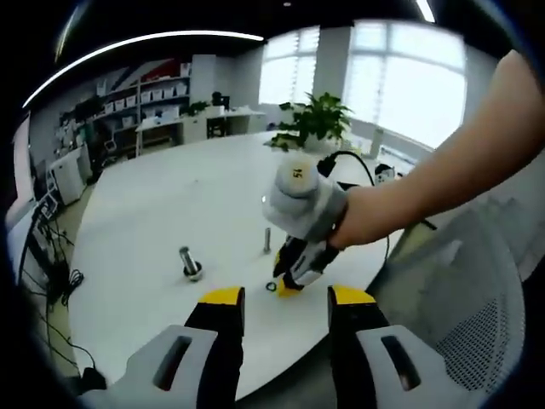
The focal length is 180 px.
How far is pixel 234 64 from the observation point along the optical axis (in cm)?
384.1

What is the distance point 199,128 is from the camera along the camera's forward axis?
2.445m

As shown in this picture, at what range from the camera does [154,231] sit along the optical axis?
14.01 inches

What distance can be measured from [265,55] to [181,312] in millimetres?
4688

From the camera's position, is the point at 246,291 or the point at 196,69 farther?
the point at 196,69

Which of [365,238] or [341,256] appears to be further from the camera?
[341,256]

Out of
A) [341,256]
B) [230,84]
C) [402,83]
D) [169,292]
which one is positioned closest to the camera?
[169,292]

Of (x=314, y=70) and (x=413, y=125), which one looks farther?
(x=314, y=70)

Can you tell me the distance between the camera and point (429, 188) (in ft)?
0.416

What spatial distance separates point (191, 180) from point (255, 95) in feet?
13.405

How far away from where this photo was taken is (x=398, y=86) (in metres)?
1.637

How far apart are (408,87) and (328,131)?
77.86 inches

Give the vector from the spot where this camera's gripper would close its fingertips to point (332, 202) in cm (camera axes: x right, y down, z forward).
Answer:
(4.8, -5.6, 4.0)

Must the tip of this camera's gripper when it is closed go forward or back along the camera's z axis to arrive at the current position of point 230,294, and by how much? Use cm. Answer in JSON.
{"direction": "back", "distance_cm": 3.2}

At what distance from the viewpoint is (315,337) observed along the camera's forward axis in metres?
0.215

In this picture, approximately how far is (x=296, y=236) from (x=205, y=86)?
5257 mm

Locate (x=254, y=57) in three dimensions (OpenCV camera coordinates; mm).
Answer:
(-738, -3770, 3314)

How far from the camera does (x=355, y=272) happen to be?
1.066 feet

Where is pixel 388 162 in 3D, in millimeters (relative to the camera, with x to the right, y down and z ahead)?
(733, -317, 1076)

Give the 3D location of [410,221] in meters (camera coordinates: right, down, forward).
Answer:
(0.129, 0.013, 0.149)

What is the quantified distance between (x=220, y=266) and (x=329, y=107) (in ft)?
3.128

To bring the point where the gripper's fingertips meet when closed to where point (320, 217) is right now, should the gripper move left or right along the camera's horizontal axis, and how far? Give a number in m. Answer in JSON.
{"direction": "right", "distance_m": 0.037}

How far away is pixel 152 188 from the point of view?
512 mm

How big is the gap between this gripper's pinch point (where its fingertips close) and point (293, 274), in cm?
10.3

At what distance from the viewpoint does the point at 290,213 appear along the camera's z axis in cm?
16.3

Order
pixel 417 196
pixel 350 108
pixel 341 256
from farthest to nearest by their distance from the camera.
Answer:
pixel 350 108, pixel 341 256, pixel 417 196

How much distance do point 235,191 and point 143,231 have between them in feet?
0.986
